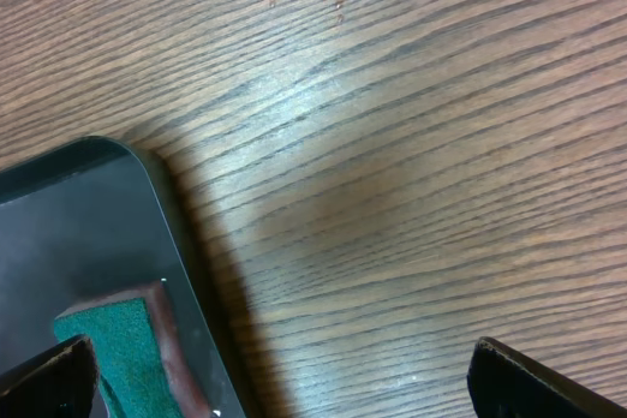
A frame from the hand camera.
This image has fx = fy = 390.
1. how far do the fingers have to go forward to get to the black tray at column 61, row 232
Still 12.7 cm.
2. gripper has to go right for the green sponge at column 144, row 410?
no
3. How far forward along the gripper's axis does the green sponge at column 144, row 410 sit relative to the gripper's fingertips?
Approx. 7.5 cm.
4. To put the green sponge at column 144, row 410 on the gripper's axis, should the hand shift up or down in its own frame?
Move the gripper down.
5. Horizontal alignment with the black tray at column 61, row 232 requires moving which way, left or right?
From what I can see, left.
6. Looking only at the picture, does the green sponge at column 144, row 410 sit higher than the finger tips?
No.
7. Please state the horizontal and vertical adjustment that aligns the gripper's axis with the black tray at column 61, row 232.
Go 12.8 cm left and 3.1 cm down.
